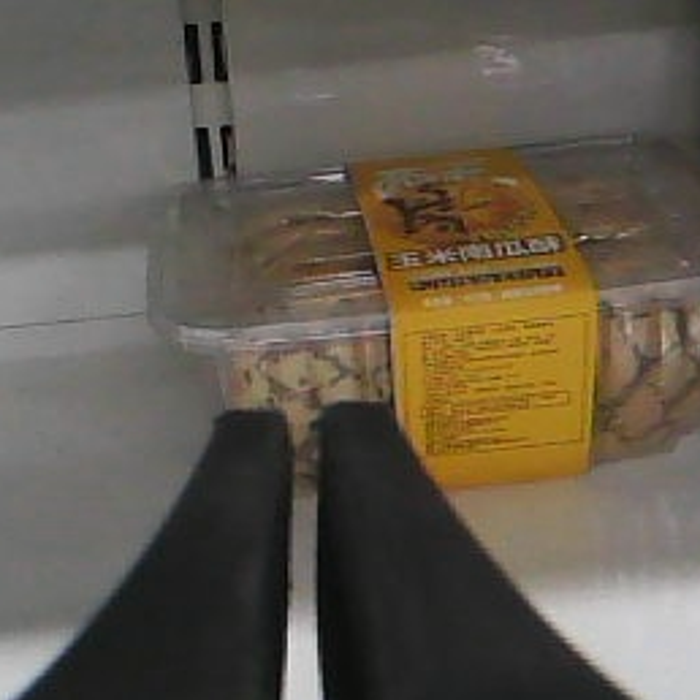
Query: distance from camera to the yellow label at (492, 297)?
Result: about 46.7 cm
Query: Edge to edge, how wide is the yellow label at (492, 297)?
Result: about 7.1 cm
